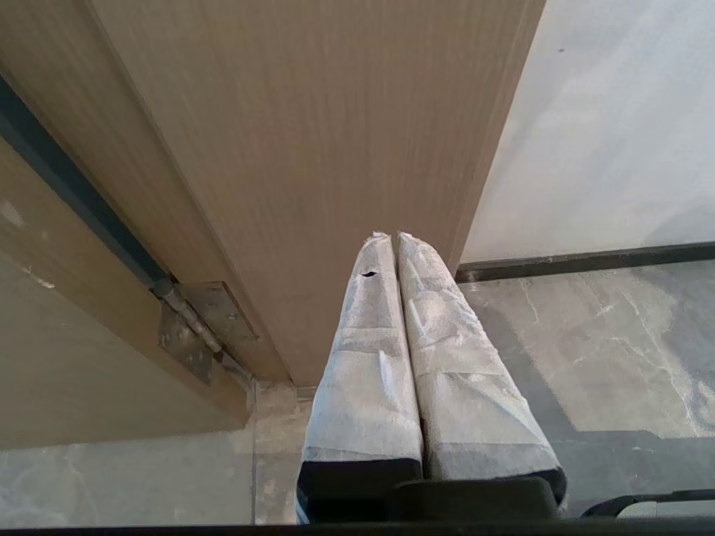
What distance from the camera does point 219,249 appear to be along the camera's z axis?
0.382 meters

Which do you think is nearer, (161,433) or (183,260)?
(183,260)

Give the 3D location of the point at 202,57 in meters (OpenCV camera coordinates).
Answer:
(-0.069, -0.093, 0.215)

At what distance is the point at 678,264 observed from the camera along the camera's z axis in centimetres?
80.9

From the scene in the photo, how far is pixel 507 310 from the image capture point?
0.779 metres

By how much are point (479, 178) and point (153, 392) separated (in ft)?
1.207

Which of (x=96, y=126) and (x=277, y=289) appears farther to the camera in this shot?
(x=277, y=289)

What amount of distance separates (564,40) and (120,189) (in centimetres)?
37.3

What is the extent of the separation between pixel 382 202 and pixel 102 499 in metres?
0.598

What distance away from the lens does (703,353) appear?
736 millimetres

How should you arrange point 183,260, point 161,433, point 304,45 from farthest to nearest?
1. point 161,433
2. point 183,260
3. point 304,45

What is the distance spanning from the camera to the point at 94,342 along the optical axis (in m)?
0.346

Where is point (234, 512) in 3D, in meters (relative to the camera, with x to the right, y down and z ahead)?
(-0.163, 0.324, 0.634)

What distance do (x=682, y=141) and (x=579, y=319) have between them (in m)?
0.315

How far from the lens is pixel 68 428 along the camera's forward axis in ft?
1.913

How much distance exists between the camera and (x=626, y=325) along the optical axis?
0.761 meters

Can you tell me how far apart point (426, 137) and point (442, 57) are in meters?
0.052

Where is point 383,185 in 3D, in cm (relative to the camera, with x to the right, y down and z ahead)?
(1.6, -5.2, 30.7)

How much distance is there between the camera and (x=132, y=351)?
0.370 m

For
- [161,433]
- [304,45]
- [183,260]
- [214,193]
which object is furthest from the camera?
[161,433]

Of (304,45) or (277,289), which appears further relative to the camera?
(277,289)

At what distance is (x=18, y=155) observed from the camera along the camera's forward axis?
25.5 cm

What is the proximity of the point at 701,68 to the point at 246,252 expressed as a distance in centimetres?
45.2
